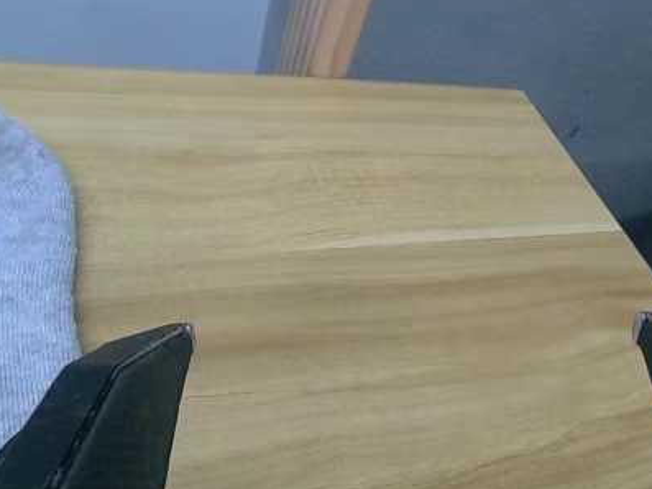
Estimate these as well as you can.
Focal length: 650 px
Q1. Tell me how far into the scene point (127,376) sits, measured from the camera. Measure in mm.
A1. 78 mm

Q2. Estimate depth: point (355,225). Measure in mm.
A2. 241 mm

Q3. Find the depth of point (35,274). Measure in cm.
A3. 18.7 cm

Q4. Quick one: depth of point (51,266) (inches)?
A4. 7.5 in

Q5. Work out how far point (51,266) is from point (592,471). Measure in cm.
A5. 17.2 cm

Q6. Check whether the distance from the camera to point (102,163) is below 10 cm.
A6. no

